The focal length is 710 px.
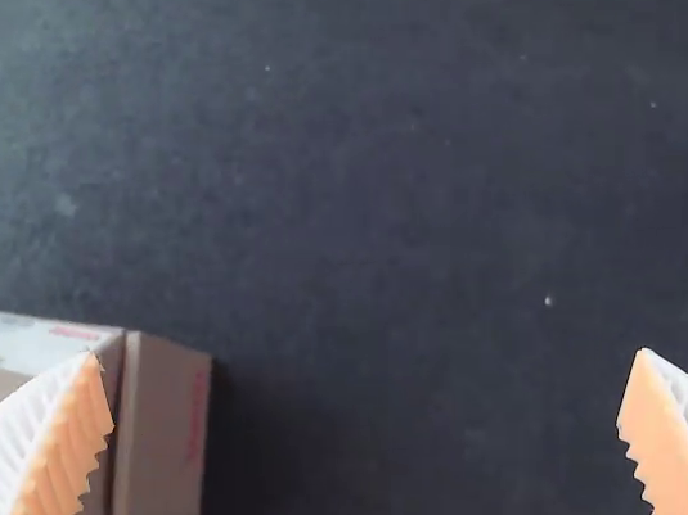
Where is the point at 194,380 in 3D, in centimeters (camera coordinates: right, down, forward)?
(-7.1, 5.9, 32.7)

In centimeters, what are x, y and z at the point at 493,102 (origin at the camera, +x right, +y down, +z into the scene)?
(7.9, -8.2, 36.1)

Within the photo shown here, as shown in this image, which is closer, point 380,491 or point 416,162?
point 380,491

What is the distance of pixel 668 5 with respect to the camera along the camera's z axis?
36.0 centimetres

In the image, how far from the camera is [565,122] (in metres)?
0.352

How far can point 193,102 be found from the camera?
39.1 cm

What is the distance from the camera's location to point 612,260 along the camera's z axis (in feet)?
1.080

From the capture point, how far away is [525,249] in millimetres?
338

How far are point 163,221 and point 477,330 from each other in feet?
0.575

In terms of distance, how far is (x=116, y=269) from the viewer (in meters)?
0.373

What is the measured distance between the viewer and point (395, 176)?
1.178 ft

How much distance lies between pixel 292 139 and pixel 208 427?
0.157 m

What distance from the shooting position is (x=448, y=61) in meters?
0.371

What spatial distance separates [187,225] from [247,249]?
3.8 centimetres

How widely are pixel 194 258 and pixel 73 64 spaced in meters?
0.168

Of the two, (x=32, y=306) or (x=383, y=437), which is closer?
(x=383, y=437)

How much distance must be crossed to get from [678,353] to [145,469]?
0.253 m

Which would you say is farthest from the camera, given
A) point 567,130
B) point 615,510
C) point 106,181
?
point 106,181

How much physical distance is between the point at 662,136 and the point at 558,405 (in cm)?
15.4

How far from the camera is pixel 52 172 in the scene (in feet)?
1.302

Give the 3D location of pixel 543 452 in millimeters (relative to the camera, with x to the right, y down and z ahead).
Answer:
(94, 92, 312)

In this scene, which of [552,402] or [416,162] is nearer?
[552,402]

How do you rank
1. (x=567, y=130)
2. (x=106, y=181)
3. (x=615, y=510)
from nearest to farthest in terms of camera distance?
1. (x=615, y=510)
2. (x=567, y=130)
3. (x=106, y=181)
